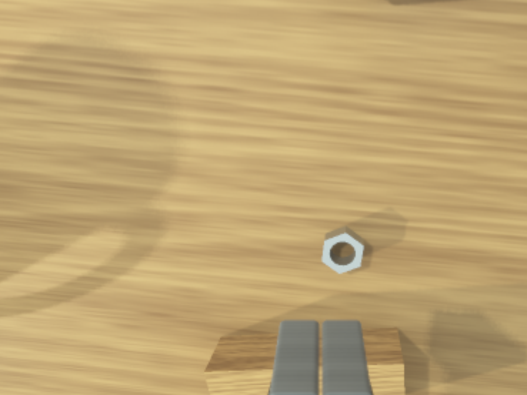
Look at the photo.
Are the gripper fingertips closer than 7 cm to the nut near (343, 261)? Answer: No.
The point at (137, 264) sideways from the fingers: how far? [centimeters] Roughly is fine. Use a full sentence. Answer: For the fingers to line up with the point at (137, 264), the hand should shift 10 cm to the left.
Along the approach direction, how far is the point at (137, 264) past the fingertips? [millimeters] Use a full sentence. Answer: The approach depth from the fingertips to the point at (137, 264) is about 111 mm.
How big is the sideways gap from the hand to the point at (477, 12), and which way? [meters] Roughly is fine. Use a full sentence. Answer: The lateral move that lines the hand up with the point at (477, 12) is 0.06 m to the right.
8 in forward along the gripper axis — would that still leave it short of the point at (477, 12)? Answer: No.
